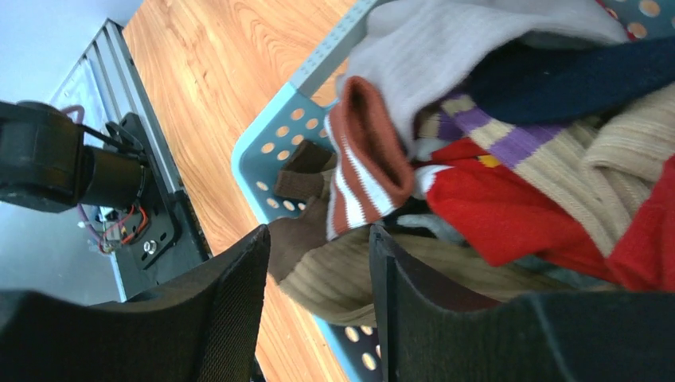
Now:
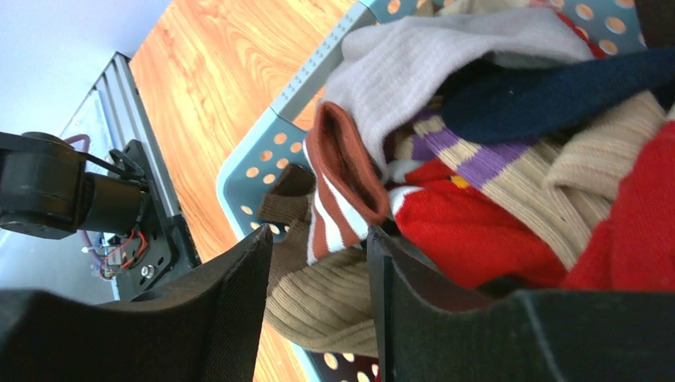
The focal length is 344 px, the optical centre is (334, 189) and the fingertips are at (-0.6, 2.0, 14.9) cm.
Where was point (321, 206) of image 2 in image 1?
[342, 182]
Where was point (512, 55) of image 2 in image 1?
[548, 35]
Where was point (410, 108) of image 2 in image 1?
[444, 85]
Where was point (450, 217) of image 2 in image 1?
[480, 196]
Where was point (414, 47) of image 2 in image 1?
[448, 23]
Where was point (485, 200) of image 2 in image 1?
[516, 179]
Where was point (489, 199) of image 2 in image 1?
[521, 178]
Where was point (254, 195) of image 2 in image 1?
[269, 171]
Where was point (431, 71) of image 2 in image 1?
[467, 48]
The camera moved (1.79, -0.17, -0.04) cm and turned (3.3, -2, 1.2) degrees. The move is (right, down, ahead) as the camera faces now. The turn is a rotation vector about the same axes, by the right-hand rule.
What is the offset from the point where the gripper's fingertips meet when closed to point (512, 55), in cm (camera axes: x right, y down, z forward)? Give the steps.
In image 1: (548, 35)
Lens distortion: small
Without the rotation = (548, 35) rotated by (-3.3, 2, -1.2) degrees = (556, 51)
Disparity in x = 556 − 512 = 44 px
Pixels from centre = 556 − 334 = 222 px
Depth = (focal length × move right − pixels from centre × move ahead) / disparity = (344 × 1.79 − 222 × (-0.04)) / 44 = (615.76 − (-8.88)) / 44 = 624.64 / 44 = 14.2 cm
Right of the camera = (x − centre x) × depth / focal length = (512 − 334) × 14.2 / 344 = 7.3 cm
Down from the camera = (y − centre y) × depth / focal length = (55 − 189) × 14.2 / 344 = -5.5 cm
Offset = (right, down, depth) − fingertips = (7.3, -5.5, 14.2) − (-0.6, 2.0, 14.9) = (7.9, -7.5, -0.7) cm
Between the fingers? no
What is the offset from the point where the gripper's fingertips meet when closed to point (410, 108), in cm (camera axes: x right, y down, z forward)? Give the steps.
In image 1: (444, 85)
Lens distortion: small
Without the rotation = (444, 85) rotated by (-3.3, 2, -1.2) degrees = (454, 103)
Disparity in x = 454 − 410 = 44 px
Pixels from centre = 454 − 334 = 120 px
Depth = (focal length × move right − pixels from centre × move ahead) / disparity = (344 × 1.79 − 120 × (-0.04)) / 44 = (615.76 − (-4.8)) / 44 = 620.56 / 44 = 14.1 cm
Right of the camera = (x − centre x) × depth / focal length = (410 − 334) × 14.1 / 344 = 3.1 cm
Down from the camera = (y − centre y) × depth / focal length = (108 − 189) × 14.1 / 344 = -3.3 cm
Offset = (right, down, depth) − fingertips = (3.1, -3.3, 14.1) − (-0.6, 2.0, 14.9) = (3.7, -5.3, -0.8) cm
Between the fingers? no
